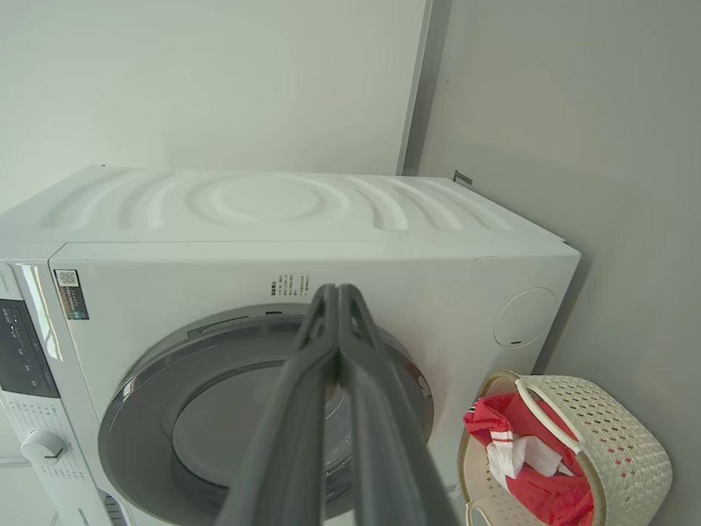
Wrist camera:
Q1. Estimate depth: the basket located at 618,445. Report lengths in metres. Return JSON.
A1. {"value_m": 0.410}

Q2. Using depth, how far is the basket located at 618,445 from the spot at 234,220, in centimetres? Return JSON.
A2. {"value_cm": 54.5}

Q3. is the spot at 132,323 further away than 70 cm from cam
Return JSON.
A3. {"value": false}

